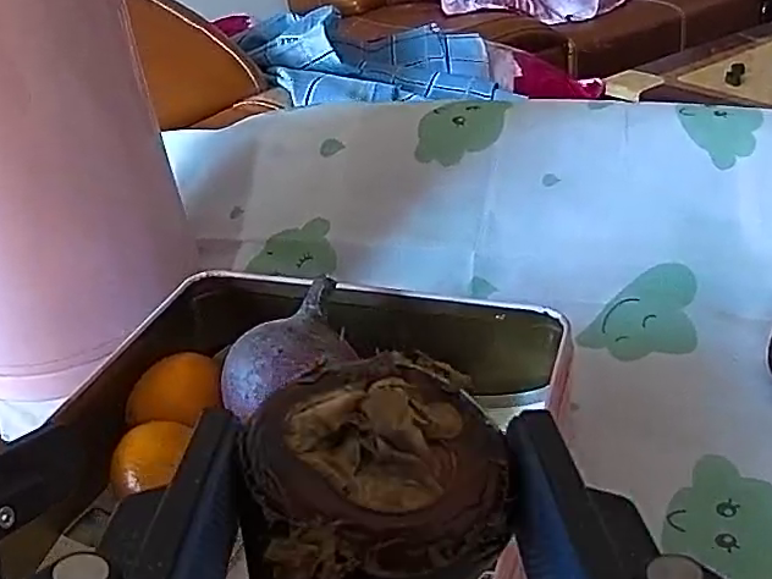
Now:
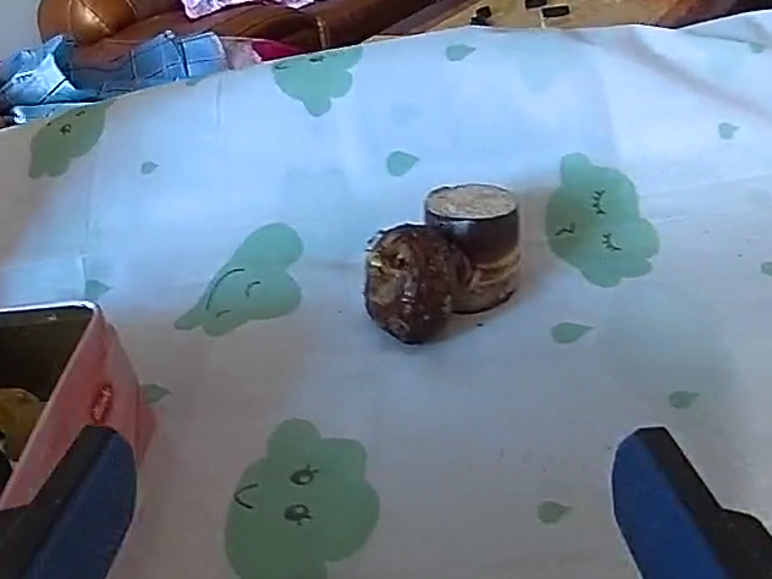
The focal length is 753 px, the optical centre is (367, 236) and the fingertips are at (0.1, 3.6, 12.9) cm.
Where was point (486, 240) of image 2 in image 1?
out of view
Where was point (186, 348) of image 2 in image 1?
[594, 367]
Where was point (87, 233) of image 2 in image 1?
[478, 230]
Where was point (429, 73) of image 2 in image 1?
out of view
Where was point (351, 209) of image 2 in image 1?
[744, 265]
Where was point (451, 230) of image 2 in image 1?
out of view
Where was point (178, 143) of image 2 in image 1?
[582, 164]
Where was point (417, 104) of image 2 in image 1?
out of view
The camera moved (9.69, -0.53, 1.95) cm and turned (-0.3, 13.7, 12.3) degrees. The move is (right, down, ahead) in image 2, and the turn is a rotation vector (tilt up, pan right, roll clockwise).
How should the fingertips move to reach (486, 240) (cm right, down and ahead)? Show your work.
Same point in image 1: out of view, so can't triangulate
Estimated depth ≈ 25.8 cm
Right of the camera = (x − centre x) × depth ÷ focal length = (486 − 367) × 25.8 ÷ 753 = 4.1 cm
Down from the camera = (y − centre y) × depth ÷ focal length = (240 − 236) × 25.8 ÷ 753 = 0.1 cm
Offset = (right, down, depth) − fingertips = (4.1, 0.1, 25.8) − (0.1, 3.6, 12.9) = (4.0, -3.5, 12.9) cm
Is that point where the fingertips would close? no
